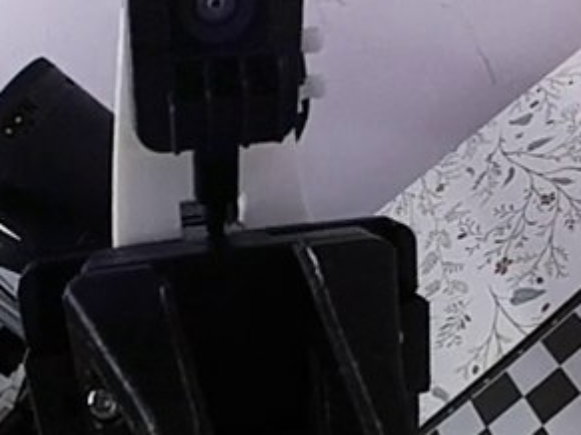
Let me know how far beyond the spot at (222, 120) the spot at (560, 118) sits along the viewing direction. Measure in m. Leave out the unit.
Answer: 0.500
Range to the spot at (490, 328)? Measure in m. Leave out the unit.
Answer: 0.511
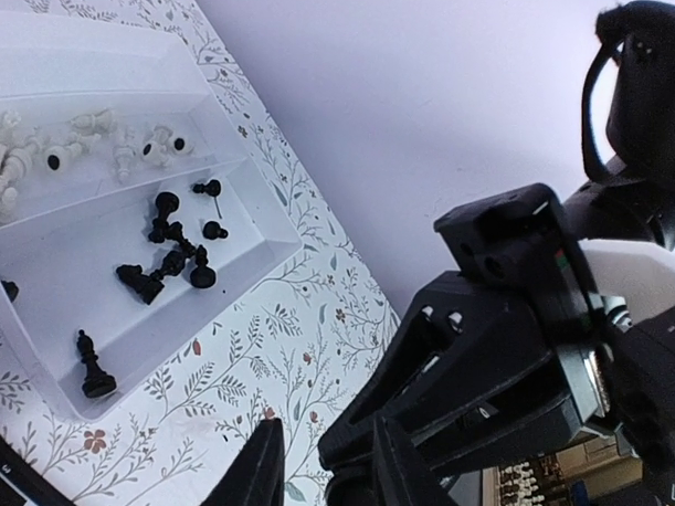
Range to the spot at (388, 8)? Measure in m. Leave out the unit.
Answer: 0.461
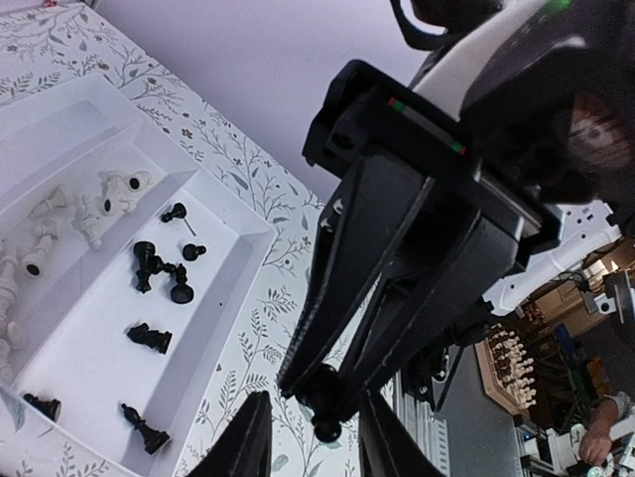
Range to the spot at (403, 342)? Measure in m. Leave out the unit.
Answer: 0.096
